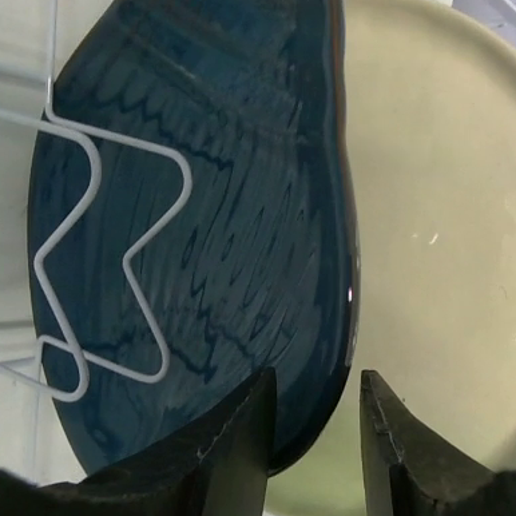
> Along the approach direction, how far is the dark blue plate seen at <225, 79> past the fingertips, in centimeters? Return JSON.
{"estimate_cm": 7.1}
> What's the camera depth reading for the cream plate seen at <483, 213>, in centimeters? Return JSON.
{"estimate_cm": 18.8}
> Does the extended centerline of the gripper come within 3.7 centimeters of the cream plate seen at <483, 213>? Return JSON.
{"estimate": false}
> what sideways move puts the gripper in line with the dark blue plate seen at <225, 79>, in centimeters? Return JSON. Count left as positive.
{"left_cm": 2.8}
